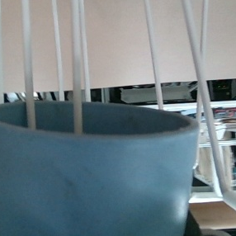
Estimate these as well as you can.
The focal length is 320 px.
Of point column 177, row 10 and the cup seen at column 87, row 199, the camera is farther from point column 177, row 10.
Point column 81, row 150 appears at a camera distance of 7.7 cm.
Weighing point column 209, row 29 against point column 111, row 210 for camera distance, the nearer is point column 111, row 210.
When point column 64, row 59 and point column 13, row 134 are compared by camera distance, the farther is point column 64, row 59.
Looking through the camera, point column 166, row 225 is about 9.3 cm away.
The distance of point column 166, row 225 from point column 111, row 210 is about 2.0 cm.
